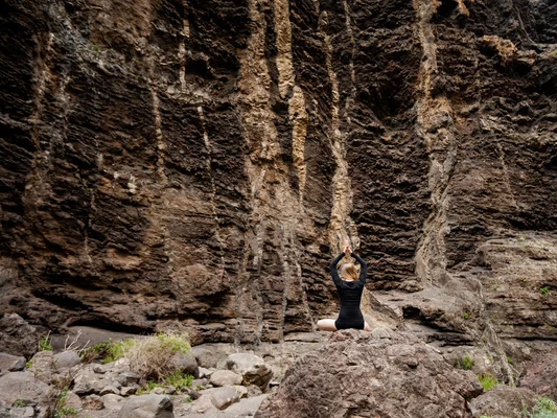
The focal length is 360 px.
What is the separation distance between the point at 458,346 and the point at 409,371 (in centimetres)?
804

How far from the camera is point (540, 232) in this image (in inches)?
525

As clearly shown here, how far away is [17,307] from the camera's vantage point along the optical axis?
572cm

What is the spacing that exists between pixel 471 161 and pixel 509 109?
12.4 feet

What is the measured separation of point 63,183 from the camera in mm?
6775

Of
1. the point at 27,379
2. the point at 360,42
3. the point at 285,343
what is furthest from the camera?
the point at 360,42

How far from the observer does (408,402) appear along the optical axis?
302 cm

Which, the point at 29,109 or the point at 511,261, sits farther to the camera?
the point at 511,261

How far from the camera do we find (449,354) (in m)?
9.60

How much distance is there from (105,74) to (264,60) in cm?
468

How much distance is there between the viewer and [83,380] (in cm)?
430

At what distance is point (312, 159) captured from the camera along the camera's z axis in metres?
11.3

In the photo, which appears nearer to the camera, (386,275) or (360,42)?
(386,275)

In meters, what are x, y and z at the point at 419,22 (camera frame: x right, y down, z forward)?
(6.13, -8.09, 15.22)

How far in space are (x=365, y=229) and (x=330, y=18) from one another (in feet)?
29.5

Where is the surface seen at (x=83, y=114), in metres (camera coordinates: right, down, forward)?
(-3.92, -1.90, 7.30)

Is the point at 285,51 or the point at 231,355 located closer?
the point at 231,355

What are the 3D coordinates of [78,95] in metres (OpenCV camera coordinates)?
(-4.02, -2.29, 7.34)

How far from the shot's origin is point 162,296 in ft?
24.0

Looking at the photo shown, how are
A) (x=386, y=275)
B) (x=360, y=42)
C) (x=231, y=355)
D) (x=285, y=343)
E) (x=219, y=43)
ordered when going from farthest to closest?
1. (x=360, y=42)
2. (x=386, y=275)
3. (x=219, y=43)
4. (x=285, y=343)
5. (x=231, y=355)

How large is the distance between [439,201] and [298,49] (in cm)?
761

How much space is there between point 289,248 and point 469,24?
14.4 m

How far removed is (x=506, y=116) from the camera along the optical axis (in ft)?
49.4
